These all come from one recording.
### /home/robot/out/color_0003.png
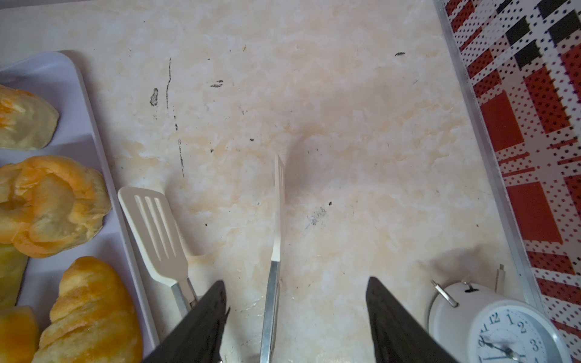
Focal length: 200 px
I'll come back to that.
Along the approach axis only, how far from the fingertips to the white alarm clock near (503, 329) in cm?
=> Around 3.0cm to go.
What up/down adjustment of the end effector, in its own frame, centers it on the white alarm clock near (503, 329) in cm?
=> Approximately 8.9cm down.
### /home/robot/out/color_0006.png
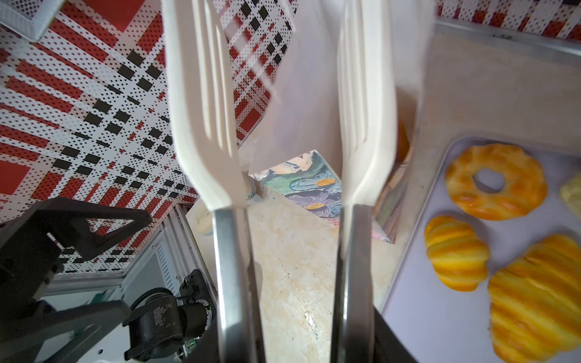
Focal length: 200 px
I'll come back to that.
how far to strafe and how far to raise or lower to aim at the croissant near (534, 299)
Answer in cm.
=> 26.2cm to the right and 12.2cm down in the gripper frame.
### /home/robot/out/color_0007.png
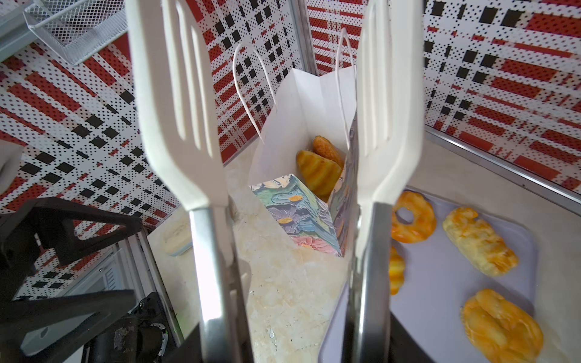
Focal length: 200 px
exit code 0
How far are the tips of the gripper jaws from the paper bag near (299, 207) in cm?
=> Close to 19.1cm.
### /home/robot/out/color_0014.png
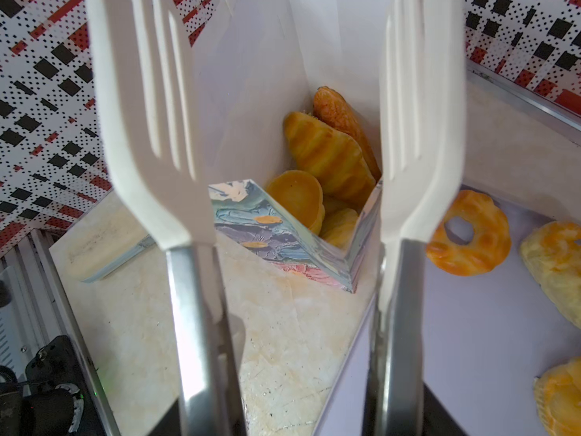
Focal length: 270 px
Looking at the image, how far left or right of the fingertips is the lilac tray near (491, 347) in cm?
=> I'd say 21.8cm to the right.
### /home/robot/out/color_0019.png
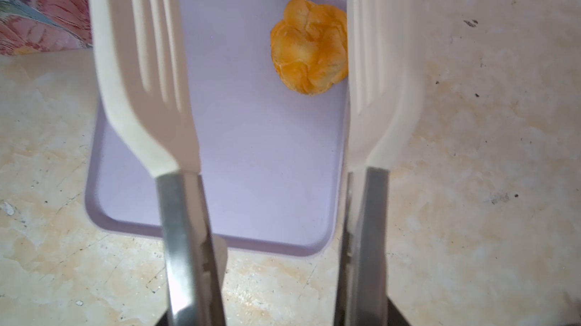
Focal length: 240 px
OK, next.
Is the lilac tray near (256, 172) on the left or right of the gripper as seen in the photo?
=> Hmm, left.
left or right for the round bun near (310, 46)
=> Easy: right.
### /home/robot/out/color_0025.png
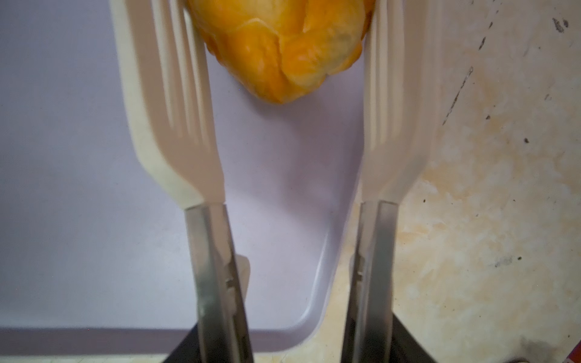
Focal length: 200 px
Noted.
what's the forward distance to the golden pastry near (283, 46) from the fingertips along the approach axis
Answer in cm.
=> I'd say 2.7cm.
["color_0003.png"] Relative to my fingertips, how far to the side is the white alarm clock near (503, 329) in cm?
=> About 16.9cm to the right.
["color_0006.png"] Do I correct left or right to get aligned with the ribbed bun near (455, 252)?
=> Pretty sure it's right.
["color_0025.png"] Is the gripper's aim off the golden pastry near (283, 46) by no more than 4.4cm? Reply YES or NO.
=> NO
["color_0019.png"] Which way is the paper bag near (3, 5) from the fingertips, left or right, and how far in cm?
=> Around 23.4cm to the left.
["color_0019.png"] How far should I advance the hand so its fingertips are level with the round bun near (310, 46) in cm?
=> About 17.4cm.
